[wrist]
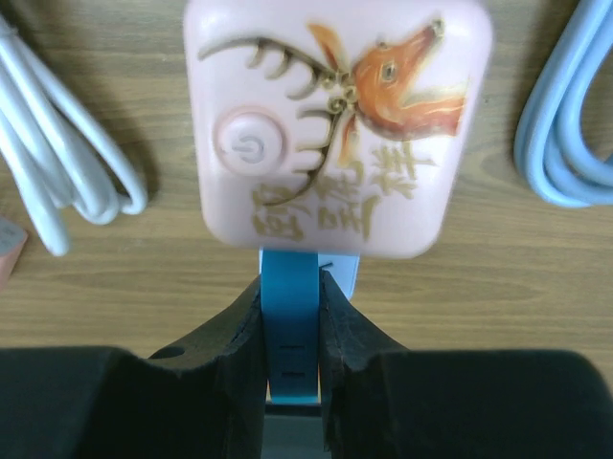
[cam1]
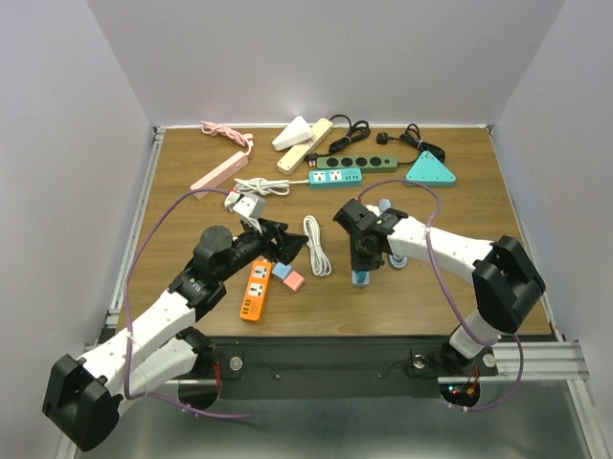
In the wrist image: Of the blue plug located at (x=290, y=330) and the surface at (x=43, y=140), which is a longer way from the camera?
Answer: The surface at (x=43, y=140)
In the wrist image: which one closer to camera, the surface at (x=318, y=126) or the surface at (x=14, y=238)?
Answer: The surface at (x=318, y=126)
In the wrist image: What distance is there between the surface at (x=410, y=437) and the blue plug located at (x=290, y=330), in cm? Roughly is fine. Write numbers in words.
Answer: Eight centimetres
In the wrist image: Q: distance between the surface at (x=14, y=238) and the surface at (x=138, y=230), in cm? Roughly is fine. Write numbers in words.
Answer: Six centimetres
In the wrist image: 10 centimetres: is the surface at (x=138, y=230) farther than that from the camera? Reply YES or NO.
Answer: YES
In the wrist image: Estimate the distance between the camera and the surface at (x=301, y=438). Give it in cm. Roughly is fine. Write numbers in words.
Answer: Twenty-nine centimetres
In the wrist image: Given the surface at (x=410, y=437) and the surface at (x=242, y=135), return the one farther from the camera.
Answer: The surface at (x=242, y=135)
